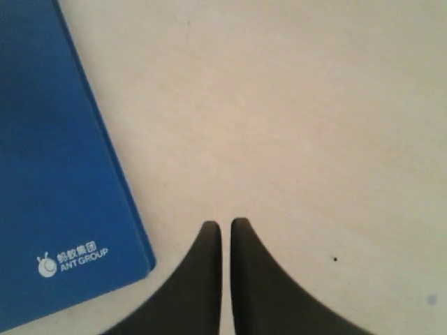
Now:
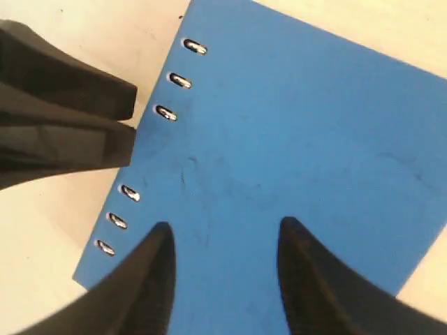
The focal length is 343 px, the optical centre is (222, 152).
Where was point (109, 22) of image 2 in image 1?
out of view
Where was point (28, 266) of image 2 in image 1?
out of view
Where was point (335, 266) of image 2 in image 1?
on the gripper
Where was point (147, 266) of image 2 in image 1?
on the gripper
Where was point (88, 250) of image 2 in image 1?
out of view
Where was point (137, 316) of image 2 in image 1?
on the gripper
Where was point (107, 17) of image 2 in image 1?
out of view
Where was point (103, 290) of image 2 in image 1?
on the gripper
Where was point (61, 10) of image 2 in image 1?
out of view
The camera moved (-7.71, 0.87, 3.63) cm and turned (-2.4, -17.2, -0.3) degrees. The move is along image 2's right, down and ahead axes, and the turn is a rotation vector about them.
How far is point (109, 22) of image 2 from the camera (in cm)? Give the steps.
Same point in image 1: out of view, so can't triangulate
Depth: about 22.6 cm
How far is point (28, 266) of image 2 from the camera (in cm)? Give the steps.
Same point in image 1: out of view, so can't triangulate
Depth: about 26.4 cm
